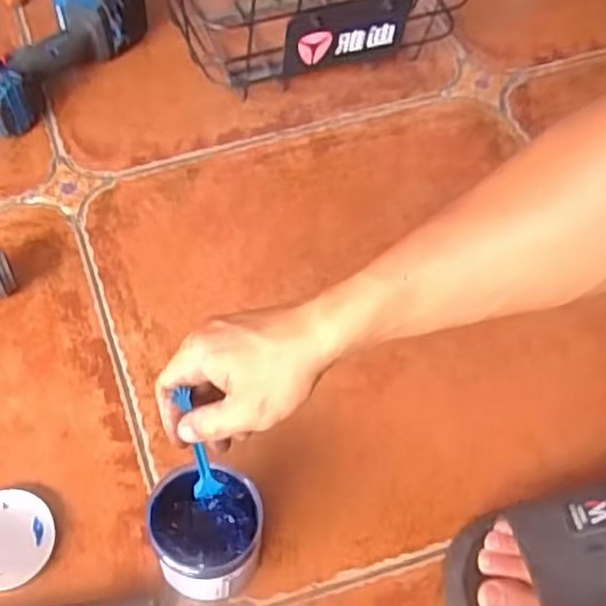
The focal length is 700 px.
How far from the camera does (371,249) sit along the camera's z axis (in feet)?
2.435

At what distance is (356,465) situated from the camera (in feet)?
1.997

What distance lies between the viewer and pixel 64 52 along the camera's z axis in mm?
830

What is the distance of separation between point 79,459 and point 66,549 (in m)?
0.083

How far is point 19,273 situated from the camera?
69.0cm

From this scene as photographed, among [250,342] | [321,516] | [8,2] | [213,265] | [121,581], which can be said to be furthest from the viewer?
[8,2]

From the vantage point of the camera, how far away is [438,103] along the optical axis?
0.872m

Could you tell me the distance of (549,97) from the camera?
88.6 cm

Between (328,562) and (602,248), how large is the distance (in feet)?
1.015

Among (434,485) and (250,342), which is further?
(434,485)

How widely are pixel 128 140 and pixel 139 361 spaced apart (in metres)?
0.292

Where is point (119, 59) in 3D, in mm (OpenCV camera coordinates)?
(-226, -283, 876)

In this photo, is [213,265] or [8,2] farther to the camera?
[8,2]

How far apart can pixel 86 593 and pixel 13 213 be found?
0.424 metres

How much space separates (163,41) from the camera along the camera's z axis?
2.946ft

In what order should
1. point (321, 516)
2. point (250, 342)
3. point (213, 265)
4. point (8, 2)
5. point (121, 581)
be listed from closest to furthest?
point (250, 342) → point (121, 581) → point (321, 516) → point (213, 265) → point (8, 2)

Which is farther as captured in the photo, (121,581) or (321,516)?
(321,516)

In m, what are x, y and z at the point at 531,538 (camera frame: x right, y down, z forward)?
(0.168, 0.179, 0.526)

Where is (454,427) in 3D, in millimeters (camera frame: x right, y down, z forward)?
(133, 118, 644)

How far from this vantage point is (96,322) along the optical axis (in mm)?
664

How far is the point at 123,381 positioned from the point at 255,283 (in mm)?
170

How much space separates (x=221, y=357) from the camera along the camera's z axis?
0.402 metres

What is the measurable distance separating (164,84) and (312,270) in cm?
32.2
